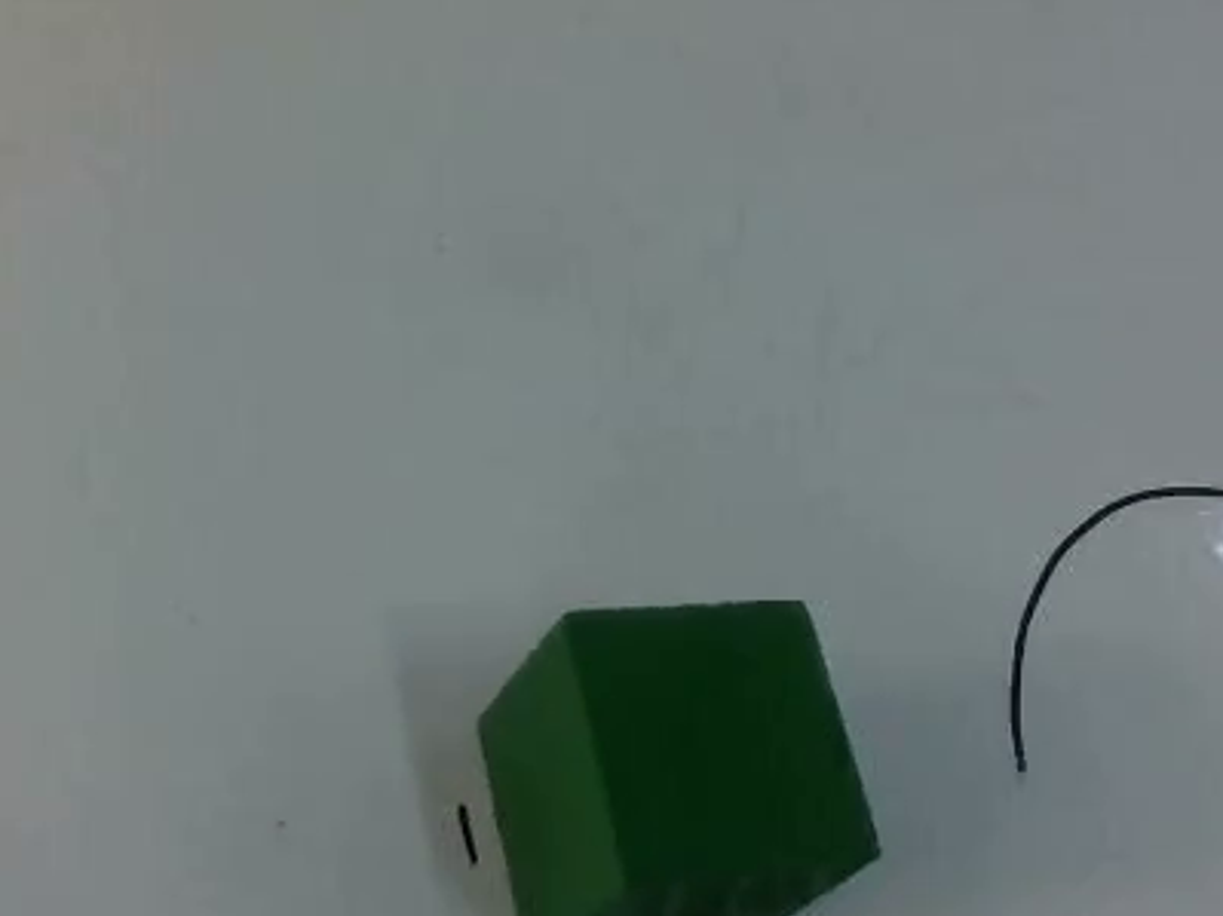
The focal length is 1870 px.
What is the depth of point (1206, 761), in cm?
42.6
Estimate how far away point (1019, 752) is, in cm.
41.1
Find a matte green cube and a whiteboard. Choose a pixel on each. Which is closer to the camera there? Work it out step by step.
Matte green cube: pixel (678, 791), depth ≈ 31.8 cm
Whiteboard: pixel (295, 317), depth ≈ 41.0 cm
Compare the depths: 31.8 < 41.0
Closer: matte green cube
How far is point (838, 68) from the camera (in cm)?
50.2
